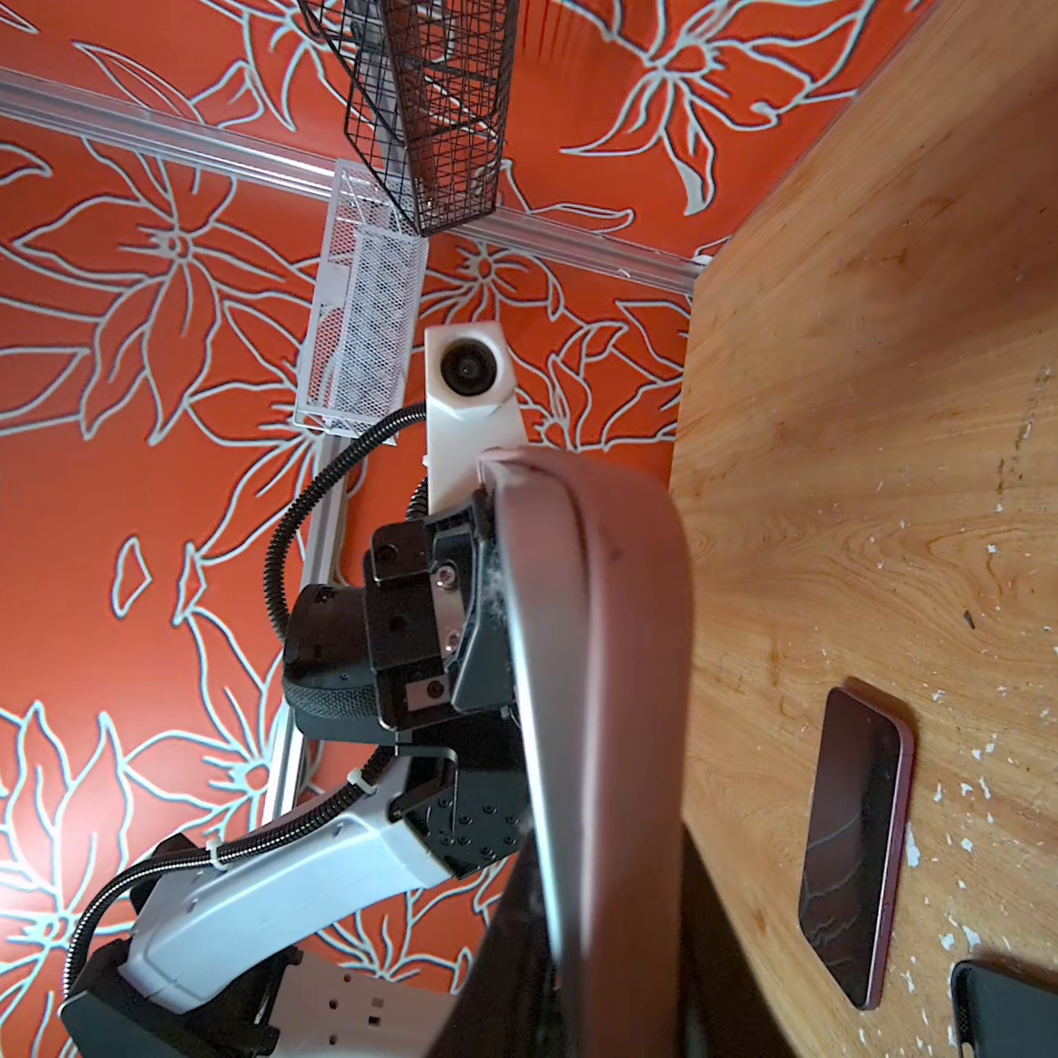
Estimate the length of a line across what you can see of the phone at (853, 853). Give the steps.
Physical span ≈ 14.9 cm
Opposite edges: (836, 982), (873, 704)
Apparent span = sqrt((873 - 836)^2 + (982 - 704)^2) = 280 px
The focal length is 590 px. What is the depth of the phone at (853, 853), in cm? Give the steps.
Distance = focal length * physical span / apparent span = 590 * 14.9 / 280 = 31.4 cm
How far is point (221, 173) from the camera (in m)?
0.73
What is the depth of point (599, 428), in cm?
82.3
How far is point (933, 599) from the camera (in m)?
0.32
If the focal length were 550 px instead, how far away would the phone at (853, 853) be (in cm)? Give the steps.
Distance = focal length * physical span / apparent span = 550 * 14.9 / 280 = 29.3 cm
